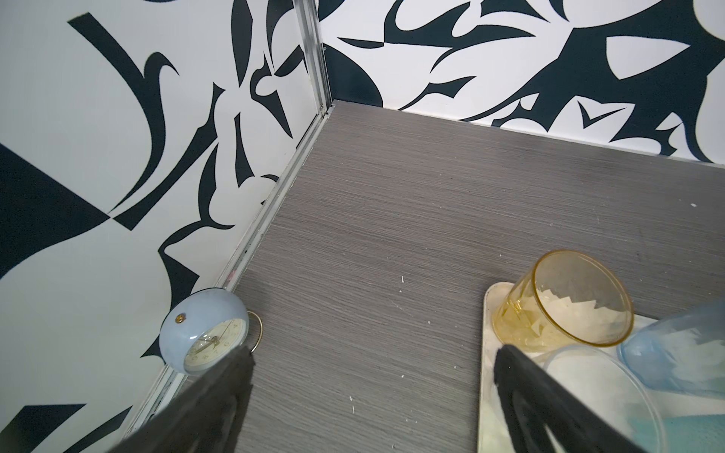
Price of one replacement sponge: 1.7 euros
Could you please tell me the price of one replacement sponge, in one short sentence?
One replacement sponge costs 1.7 euros.
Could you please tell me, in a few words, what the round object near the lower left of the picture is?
A light blue alarm clock
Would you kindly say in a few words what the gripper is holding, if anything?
Nothing, it looks empty
Which has the larger distance to the camera, pixel [620, 320] or the blue alarm clock at [204, 333]?
The blue alarm clock at [204, 333]
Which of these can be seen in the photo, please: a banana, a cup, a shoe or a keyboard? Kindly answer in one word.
Cup
